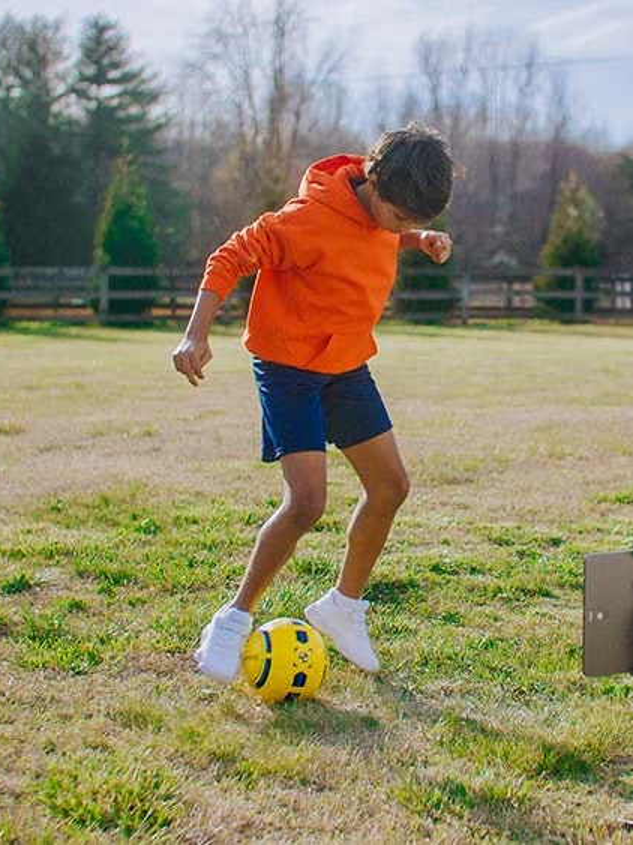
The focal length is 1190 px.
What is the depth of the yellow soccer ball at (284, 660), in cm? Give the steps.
Endpoints: (241, 661), (328, 661)
Real span ≈ 27.9 cm
Span in pixels = 328 - 241 = 87 px
Depth = focal length * real span / span in pixels = 1190 * 27.9 / 87 = 381.6 cm
